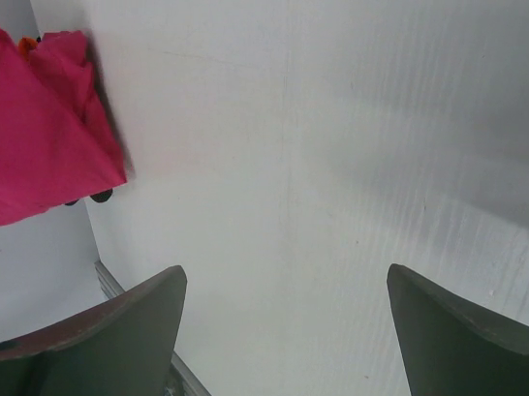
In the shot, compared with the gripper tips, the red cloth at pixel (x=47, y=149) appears higher.
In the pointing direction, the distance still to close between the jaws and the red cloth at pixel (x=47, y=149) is 28.5 centimetres.
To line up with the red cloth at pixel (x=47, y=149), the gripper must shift left.
